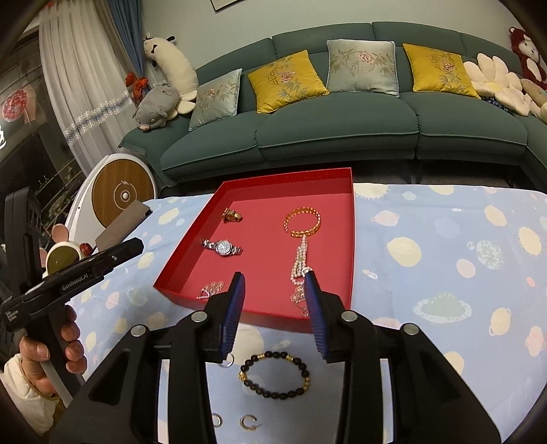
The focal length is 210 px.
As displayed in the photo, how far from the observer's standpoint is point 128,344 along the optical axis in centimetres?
5.4

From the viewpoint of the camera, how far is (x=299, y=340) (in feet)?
0.624

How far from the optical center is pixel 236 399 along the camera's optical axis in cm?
15.3

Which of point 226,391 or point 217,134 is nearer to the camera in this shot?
point 226,391

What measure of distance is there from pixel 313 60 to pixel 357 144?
758mm

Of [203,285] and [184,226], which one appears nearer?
[203,285]

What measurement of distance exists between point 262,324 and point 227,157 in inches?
35.74

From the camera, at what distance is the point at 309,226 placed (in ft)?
1.009

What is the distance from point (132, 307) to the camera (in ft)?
0.919

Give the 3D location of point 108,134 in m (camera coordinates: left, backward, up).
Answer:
(1.270, -1.145, 0.670)

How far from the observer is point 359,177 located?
1013 millimetres

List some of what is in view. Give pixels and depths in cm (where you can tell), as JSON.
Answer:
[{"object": "pearl strand", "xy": [300, 265]}, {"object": "silver watch", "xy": [222, 247], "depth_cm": 31.1}, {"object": "red tray", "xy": [346, 178], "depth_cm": 31.9}, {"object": "black bead bracelet", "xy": [274, 375]}, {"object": "gold chain", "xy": [231, 215]}, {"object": "amber bracelet", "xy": [303, 223]}]

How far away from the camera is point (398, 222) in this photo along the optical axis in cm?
26.0

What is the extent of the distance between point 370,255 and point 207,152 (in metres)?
0.977

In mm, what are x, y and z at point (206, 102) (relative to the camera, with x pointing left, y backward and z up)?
(456, -1208, 808)

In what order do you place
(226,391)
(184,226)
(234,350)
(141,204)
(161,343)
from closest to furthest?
(161,343) → (226,391) → (234,350) → (184,226) → (141,204)

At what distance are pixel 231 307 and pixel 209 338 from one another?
0.85 inches

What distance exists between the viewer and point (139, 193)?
110.4 centimetres
